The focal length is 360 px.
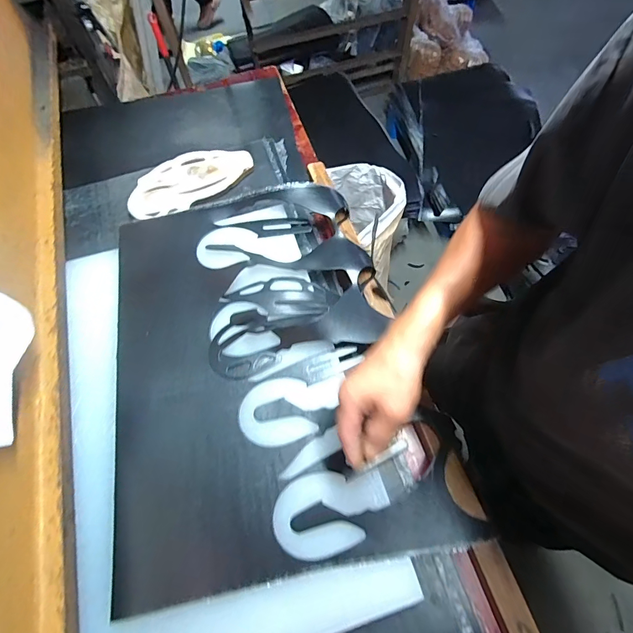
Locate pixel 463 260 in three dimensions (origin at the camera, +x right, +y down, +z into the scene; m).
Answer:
(0.145, -0.055, 0.354)

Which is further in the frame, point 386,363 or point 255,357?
point 255,357

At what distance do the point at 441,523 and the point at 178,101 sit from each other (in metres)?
0.959

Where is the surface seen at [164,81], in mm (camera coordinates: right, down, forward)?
(-769, -1193, 1826)

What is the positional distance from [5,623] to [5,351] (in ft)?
0.812

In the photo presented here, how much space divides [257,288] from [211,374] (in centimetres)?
15.1

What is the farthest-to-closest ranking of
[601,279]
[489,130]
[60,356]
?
[489,130] > [60,356] > [601,279]

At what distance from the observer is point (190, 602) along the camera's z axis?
1.328 feet

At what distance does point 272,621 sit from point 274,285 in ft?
1.381

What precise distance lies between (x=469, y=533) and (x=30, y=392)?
21.93 inches

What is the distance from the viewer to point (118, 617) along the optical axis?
1.295 ft

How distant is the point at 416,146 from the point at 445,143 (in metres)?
0.131

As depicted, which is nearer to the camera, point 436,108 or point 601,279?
point 601,279

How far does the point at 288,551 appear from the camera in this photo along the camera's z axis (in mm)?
426

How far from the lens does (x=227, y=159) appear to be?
0.701 metres

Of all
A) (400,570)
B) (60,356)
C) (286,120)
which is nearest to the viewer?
(400,570)

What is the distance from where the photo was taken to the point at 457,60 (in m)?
1.935

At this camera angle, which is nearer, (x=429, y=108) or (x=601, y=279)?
(x=601, y=279)

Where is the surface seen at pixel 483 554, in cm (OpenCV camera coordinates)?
(20.0, 28.3, 43.0)

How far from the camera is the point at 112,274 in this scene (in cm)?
60.9

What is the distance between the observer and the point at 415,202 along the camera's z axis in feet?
4.969

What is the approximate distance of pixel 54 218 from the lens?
1.862ft

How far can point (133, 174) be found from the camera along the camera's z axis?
72.9 centimetres
